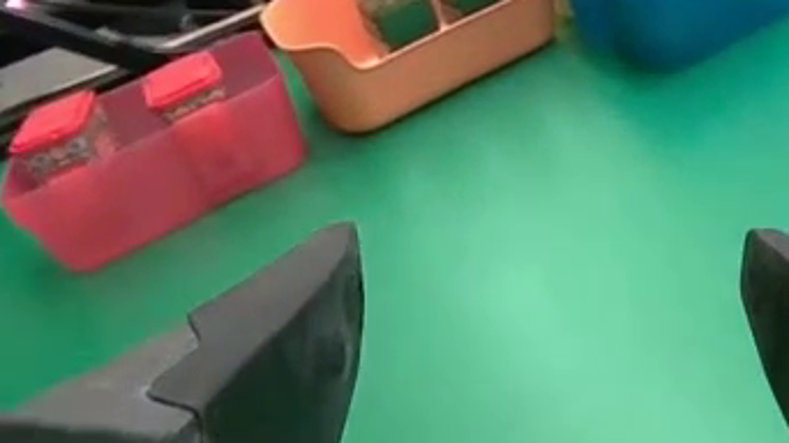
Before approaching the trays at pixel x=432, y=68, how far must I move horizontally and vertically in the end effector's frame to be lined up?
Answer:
The sideways and vertical offset from the gripper's axis to the trays at pixel x=432, y=68 is 4.8 centimeters left and 8.3 centimeters down.
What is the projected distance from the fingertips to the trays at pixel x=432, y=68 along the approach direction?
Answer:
The remaining forward travel before the fingers are even with the trays at pixel x=432, y=68 is 39.3 centimeters.
